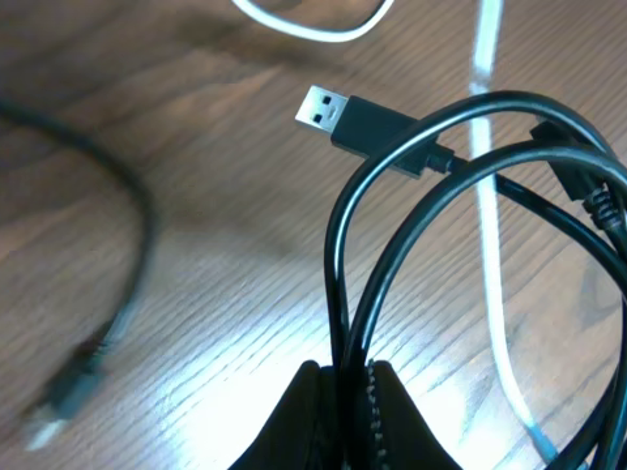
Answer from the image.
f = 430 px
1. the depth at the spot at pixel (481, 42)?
Around 218 mm.
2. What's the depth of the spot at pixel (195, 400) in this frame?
Around 188 mm.
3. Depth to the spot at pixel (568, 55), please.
Around 232 mm.
